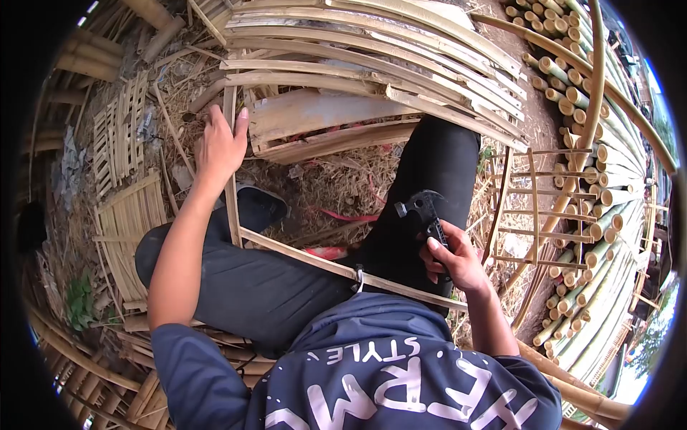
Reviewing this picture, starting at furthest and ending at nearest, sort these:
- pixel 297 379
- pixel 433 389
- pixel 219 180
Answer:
1. pixel 219 180
2. pixel 297 379
3. pixel 433 389

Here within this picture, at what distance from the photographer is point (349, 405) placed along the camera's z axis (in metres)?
0.175

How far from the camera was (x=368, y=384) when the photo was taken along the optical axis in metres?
0.206

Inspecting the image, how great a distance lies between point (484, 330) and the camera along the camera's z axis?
30.0 cm

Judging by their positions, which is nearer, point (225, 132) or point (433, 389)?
point (433, 389)

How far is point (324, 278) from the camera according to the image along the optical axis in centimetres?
41.1

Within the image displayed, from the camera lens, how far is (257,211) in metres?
0.557

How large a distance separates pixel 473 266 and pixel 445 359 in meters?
0.145

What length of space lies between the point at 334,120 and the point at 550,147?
1.351 m

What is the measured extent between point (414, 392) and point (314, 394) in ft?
0.362

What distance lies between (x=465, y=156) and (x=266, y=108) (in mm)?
365

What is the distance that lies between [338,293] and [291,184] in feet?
1.470

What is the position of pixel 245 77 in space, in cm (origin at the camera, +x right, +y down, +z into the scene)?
(-15.9, -22.1, 25.7)

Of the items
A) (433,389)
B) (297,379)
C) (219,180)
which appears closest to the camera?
(433,389)

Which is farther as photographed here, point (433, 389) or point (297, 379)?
point (297, 379)

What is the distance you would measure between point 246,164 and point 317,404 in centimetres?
72.7

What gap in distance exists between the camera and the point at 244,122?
0.984 feet

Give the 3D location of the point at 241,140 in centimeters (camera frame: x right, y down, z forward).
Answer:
(-17.0, -12.9, 30.0)

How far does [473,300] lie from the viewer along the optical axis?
31.5 cm

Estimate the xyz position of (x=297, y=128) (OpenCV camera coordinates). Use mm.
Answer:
(-95, -172, 373)

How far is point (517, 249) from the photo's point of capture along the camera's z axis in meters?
0.889

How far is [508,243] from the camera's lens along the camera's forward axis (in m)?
0.878
